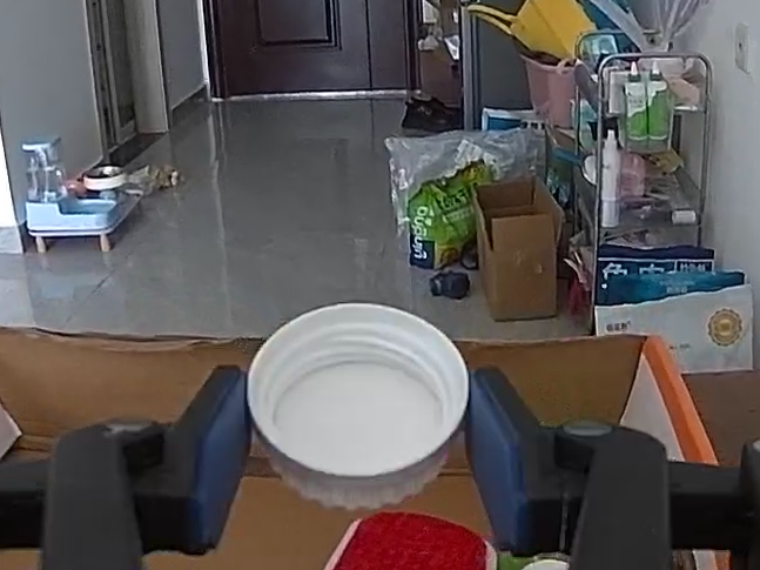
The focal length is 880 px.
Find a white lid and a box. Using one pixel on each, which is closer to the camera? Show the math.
White lid: at (358, 391), depth ~ 13.4 cm
Box: at (516, 216), depth ~ 209.2 cm
Comparison: 13.4 < 209.2
Answer: white lid
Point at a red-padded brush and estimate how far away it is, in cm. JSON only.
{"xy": [398, 567], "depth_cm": 25.4}
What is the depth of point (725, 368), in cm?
145.5
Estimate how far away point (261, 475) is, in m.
0.383
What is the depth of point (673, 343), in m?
1.481
